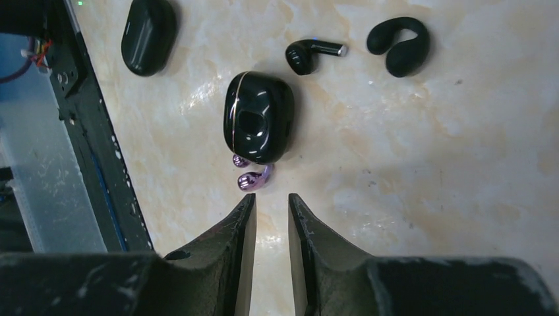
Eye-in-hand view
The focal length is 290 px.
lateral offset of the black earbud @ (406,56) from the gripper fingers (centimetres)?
5.7 cm right

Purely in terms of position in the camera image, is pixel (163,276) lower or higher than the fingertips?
lower

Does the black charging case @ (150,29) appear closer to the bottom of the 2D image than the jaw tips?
no

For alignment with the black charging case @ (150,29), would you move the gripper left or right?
left

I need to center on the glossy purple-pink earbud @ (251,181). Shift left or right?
left

